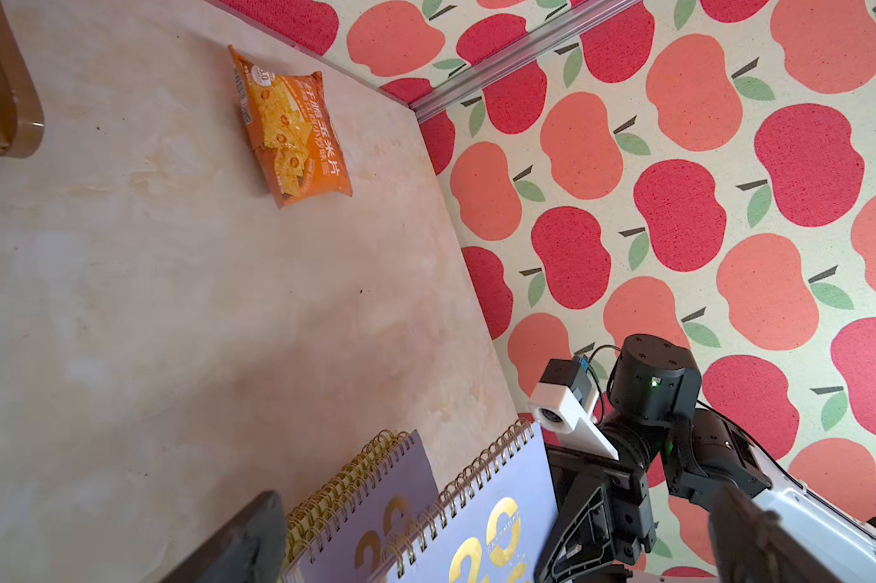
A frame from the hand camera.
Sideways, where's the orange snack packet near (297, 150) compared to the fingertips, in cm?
18.1 cm left
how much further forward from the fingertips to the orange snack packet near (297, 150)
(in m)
Approx. 0.340 m
